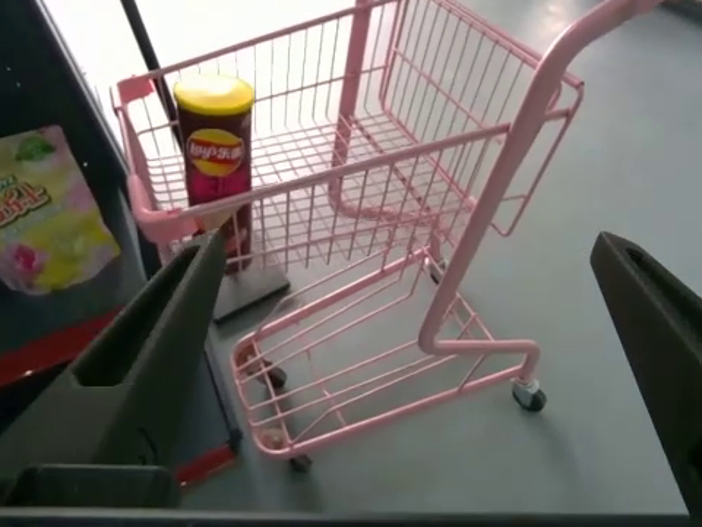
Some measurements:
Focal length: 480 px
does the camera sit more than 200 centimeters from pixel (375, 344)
nope

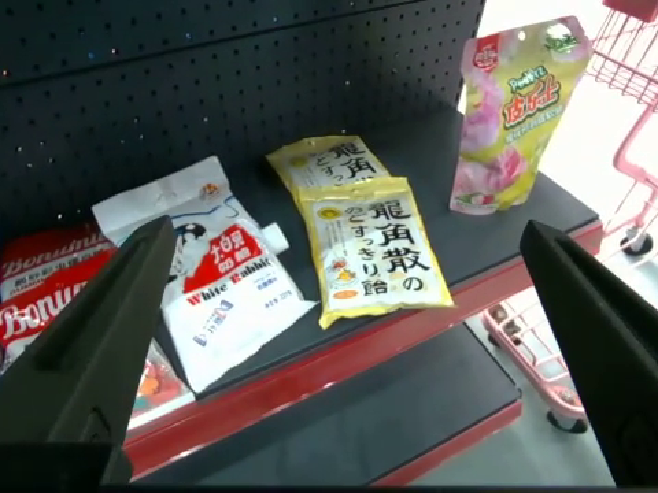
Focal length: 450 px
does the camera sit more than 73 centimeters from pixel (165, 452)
nope

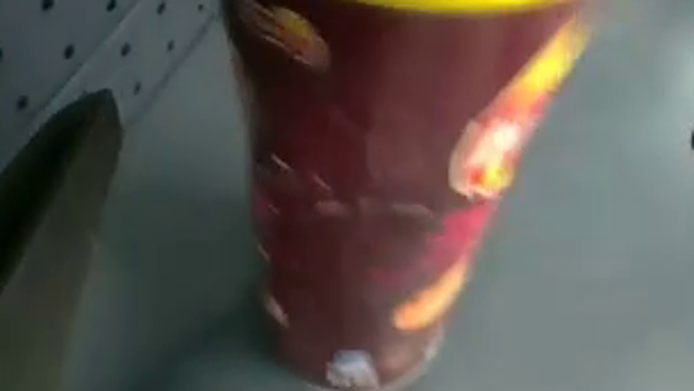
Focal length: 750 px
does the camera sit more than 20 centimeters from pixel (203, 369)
yep

